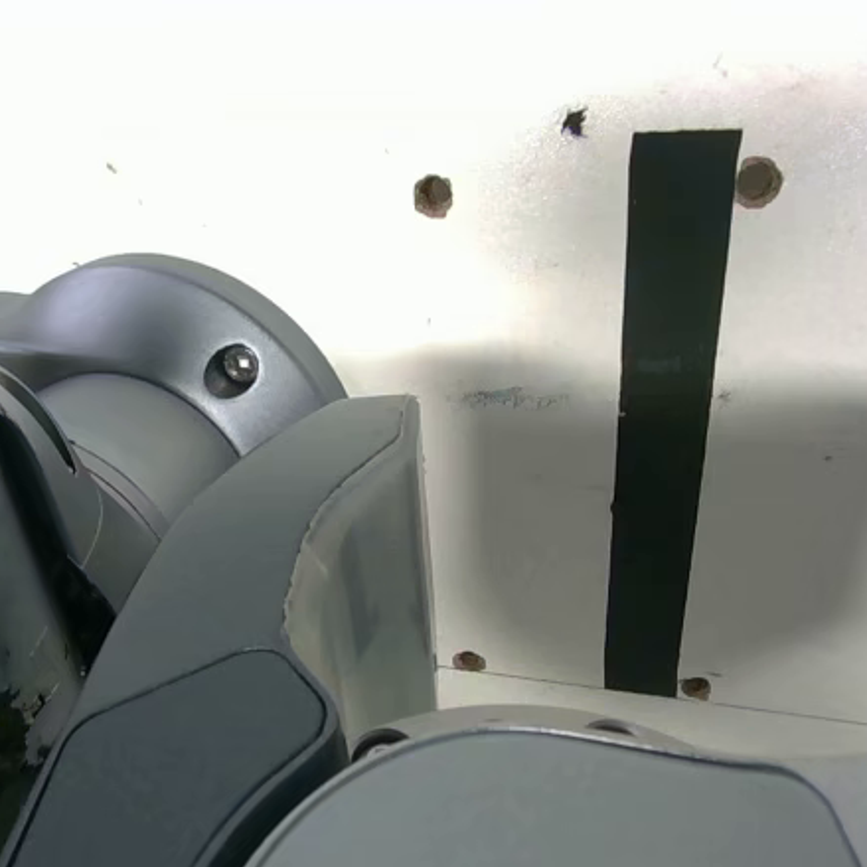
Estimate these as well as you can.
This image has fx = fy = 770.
1. Camera distance of the strip at (670, 397)?
0.175 m.
2. Does a 0.0082 m opening suffice to grasp the strip at (670, 397) across its width? Write 1 for yes and 0 for no.
0
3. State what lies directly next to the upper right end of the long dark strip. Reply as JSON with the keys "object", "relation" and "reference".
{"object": "round brown hole or plug", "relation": "next to", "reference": "dark strip"}
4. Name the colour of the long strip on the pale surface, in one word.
Black
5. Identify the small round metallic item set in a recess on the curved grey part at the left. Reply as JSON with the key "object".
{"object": "screw"}
